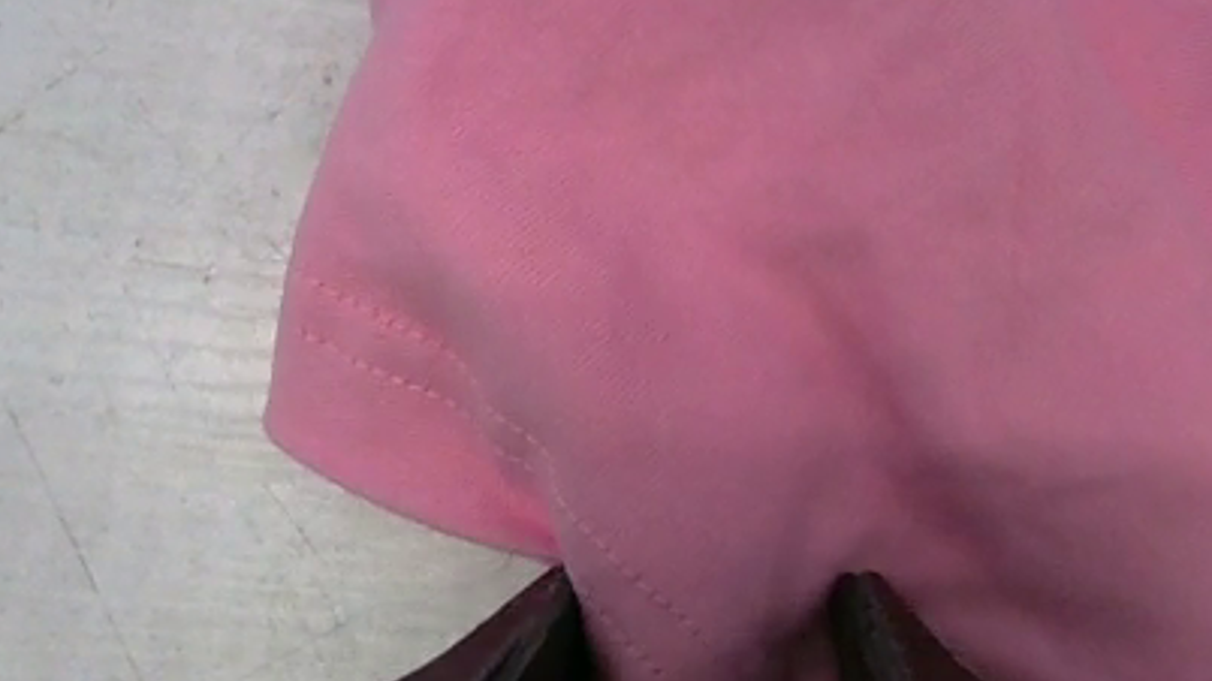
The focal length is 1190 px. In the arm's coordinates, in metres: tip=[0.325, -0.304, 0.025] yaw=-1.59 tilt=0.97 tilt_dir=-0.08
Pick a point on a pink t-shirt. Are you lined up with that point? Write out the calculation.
Pink t-shirt: at (1111, 182)
Where the gripper would land, going straight down: (719, 589)
Error right in the picture ≈ 0.046 m
Error up in the picture ≈ 0.050 m
Picture right, in the arm's axes = (cos(yaw), sin(yaw)) = (cos(-1.59), sin(-1.59)) = (-0.019, -1.000)
Picture up, in the arm's axes = (-sin(yaw), cos(yaw)) = (1.000, -0.019)
Move = error right × picture right + error up × picture up = 0.046 × (-0.019, -1.000) + 0.050 × (1.000, -0.019) = (0.049, -0.047) m
Goal = tip + move = (0.325, -0.304) + (0.049, -0.047) = (0.374, -0.351) m
Length of the move = √(0.049² + (-0.047)²) = 0.068 m
Lined up (within 0.02 m)? 0.068 ≥ 0.02, so no
